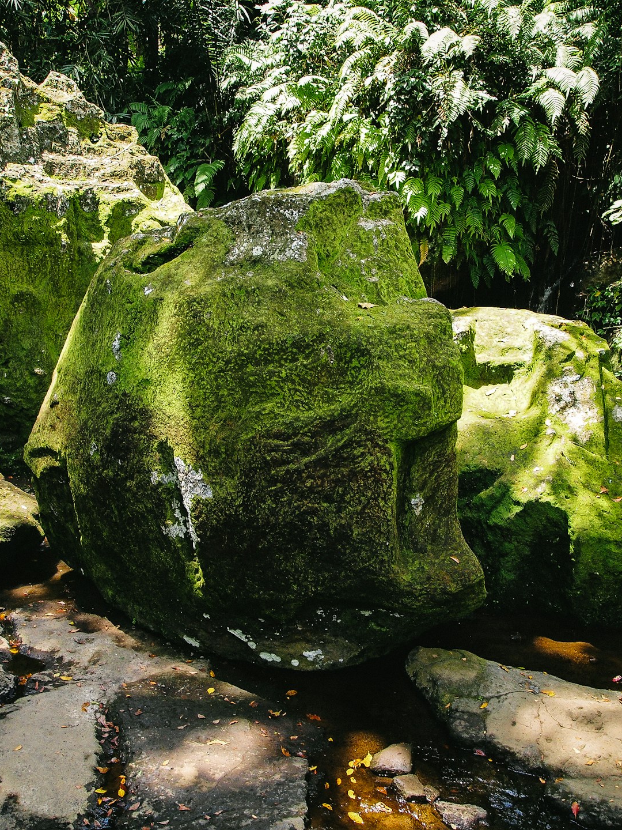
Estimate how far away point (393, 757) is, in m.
3.41
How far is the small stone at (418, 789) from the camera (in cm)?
325.8
